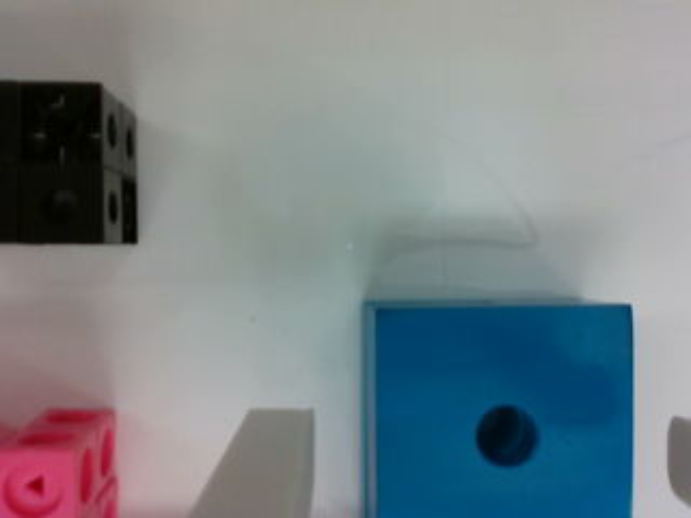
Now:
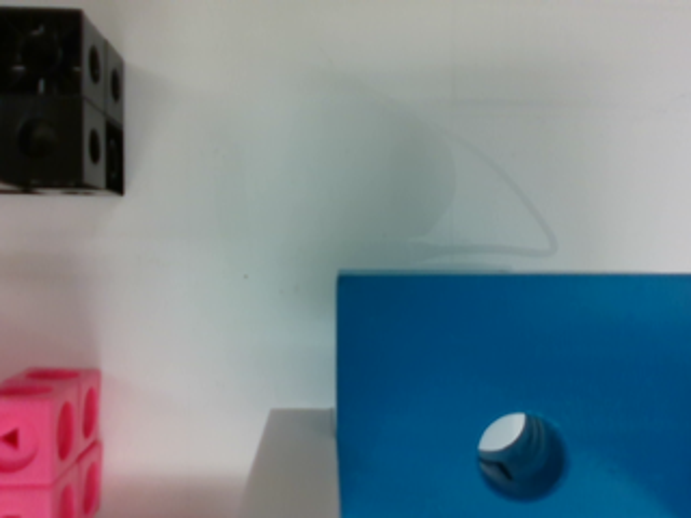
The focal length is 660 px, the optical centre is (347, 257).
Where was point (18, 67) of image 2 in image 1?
[39, 135]
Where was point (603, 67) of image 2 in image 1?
[591, 119]
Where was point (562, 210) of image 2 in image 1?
[552, 254]
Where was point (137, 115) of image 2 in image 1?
[149, 168]
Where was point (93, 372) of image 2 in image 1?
[109, 412]
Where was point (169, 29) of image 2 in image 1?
[179, 85]
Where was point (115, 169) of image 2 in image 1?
[129, 221]
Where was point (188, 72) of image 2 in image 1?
[198, 126]
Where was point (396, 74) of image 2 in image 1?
[394, 126]
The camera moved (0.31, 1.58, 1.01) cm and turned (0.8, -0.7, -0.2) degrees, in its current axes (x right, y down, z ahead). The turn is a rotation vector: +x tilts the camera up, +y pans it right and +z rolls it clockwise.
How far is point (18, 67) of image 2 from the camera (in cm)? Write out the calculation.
Match in image 1: (39, 135)
Lens distortion: small
With the camera's turn undone = (39, 135) rotated by (-0.8, 0.7, 0.2) degrees = (50, 144)
Parallax in y = 144 − 67 = 77 px
Pixels from centre = 144 − 257 = -113 px
Depth = (focal length × move down − pixels from centre × move ahead) ÷ parallax = (660 × 1.58 − (-113) × 1.01) ÷ 77 = (1042.8 − (-114.13)) ÷ 77 = 1156.93 ÷ 77 = 15.0 cm
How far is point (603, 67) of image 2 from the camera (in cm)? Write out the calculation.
Match in image 1: (591, 119)
Lens distortion: small
With the camera's turn undone = (591, 119) rotated by (-0.8, 0.7, 0.2) degrees = (600, 129)
Parallax in y = 129 − 67 = 62 px
Pixels from centre = 129 − 257 = -128 px
Depth = (focal length × move down − pixels from centre × move ahead) ÷ parallax = (660 × 1.58 − (-128) × 1.01) ÷ 62 = (1042.8 − (-129.28)) ÷ 62 = 1172.08 ÷ 62 = 18.9 cm
